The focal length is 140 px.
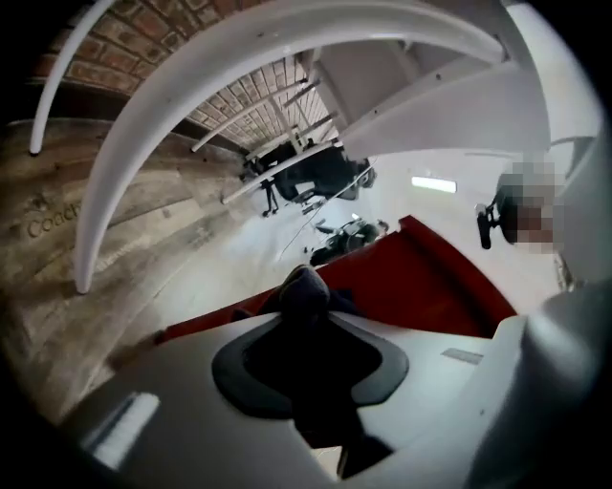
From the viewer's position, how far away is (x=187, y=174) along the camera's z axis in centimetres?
52.5

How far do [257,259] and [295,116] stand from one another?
4.688 feet

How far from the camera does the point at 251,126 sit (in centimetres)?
96.8

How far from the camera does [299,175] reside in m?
1.161

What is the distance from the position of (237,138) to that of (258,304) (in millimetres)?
1433

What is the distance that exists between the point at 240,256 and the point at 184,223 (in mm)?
331

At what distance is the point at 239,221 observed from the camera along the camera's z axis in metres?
0.860

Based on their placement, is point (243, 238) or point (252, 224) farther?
point (252, 224)

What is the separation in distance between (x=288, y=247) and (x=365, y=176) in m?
1.128

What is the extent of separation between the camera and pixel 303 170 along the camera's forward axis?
3.738 feet

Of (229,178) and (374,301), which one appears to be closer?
(374,301)

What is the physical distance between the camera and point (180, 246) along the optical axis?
388 millimetres

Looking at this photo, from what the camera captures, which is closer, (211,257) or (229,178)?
(211,257)

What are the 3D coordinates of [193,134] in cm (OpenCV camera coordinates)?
(-64.9, -63.1, 59.6)

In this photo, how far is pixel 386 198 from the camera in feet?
12.807

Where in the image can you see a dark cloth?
(303, 287)

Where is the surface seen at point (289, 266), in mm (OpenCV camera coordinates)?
(-157, 249, 1418)

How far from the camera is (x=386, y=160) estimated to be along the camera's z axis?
10.804 feet
